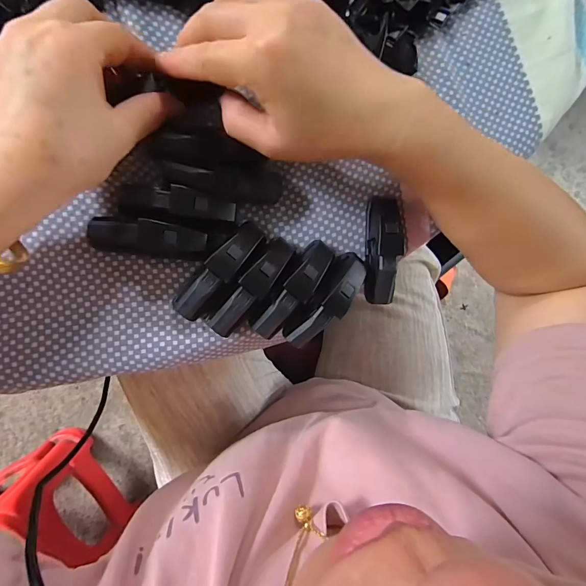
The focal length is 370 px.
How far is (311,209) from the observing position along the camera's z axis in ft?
0.851

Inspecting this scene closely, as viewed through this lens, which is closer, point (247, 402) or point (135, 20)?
point (135, 20)

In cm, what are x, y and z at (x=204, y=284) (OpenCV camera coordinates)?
(-5.4, -0.5, 22.8)

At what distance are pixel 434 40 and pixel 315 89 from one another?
0.497 ft

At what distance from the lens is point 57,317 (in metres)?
0.234

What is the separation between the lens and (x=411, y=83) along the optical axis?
0.202m

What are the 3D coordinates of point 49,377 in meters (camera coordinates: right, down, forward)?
(-0.152, 0.053, 0.234)

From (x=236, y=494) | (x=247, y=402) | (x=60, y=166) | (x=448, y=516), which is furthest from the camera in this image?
(x=247, y=402)

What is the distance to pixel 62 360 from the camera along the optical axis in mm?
234

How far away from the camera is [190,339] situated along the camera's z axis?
245mm

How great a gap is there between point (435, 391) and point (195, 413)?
1.059 ft

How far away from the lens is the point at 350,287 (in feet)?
0.799

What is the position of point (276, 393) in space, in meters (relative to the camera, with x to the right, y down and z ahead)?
(-0.020, 0.123, 0.456)

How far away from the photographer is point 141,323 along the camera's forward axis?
241mm

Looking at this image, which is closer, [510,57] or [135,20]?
[135,20]

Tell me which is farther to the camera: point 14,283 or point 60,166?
point 14,283

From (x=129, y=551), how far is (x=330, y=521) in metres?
0.124

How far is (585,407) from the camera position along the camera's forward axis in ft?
0.707

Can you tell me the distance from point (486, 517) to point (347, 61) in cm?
25.2

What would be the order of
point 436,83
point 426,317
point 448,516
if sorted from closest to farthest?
point 448,516 < point 436,83 < point 426,317

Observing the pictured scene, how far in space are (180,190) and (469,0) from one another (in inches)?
10.09

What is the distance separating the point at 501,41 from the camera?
28.1 centimetres

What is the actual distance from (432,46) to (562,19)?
10.3cm
